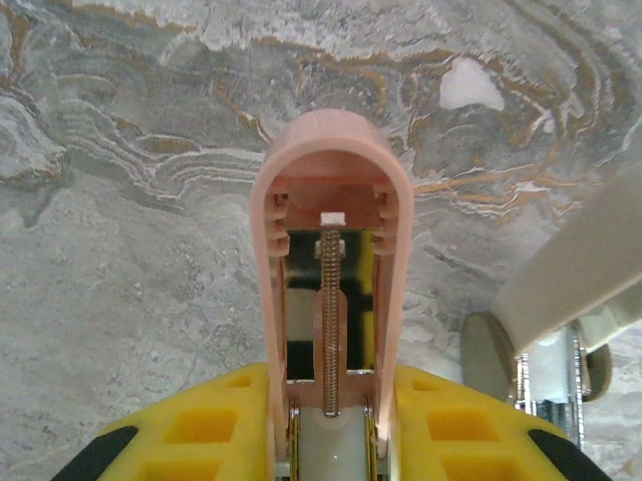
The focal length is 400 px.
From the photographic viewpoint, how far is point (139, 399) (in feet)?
0.344

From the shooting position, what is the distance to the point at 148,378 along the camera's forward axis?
10.6 cm

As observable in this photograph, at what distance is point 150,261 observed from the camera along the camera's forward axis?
10.9cm

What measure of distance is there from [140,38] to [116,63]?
0.010 m

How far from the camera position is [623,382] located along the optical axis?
0.121 meters

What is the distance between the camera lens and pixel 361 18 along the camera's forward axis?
12.3cm

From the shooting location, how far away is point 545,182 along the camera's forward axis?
0.409ft

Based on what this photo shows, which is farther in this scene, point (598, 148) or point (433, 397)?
point (598, 148)

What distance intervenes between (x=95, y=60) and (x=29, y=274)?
0.206ft

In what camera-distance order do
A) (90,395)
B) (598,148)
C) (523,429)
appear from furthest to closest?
(598,148) > (90,395) > (523,429)

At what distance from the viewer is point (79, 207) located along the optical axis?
10.8cm

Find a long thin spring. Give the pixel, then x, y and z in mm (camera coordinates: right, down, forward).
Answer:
[331, 310], at (1, 12, 70)

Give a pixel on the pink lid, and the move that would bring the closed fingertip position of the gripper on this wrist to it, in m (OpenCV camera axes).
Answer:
[331, 170], offset (-0.001, -0.045, -0.036)

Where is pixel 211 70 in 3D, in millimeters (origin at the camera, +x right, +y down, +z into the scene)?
(-34, -50, 115)

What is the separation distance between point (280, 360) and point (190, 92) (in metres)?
0.085

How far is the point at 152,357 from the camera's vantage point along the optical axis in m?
0.106

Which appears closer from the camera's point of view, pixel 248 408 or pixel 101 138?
pixel 248 408

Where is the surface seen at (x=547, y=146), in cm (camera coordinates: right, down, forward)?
(7.1, -3.0, 12.6)

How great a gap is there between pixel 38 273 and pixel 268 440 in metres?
0.080
